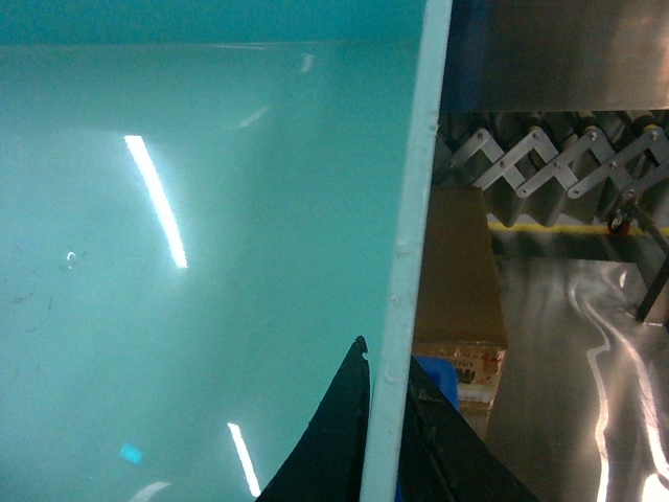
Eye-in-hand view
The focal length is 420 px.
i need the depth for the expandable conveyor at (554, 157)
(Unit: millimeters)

About 938 millimeters.

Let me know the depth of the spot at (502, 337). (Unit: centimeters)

Its depth is about 64.2 centimeters.

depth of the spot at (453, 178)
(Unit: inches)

It's roughly 39.9 inches from the lens.

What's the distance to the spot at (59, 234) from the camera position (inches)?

Roughly 7.1 inches.

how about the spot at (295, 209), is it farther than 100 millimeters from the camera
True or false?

True

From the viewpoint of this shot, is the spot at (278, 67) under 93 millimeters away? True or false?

False

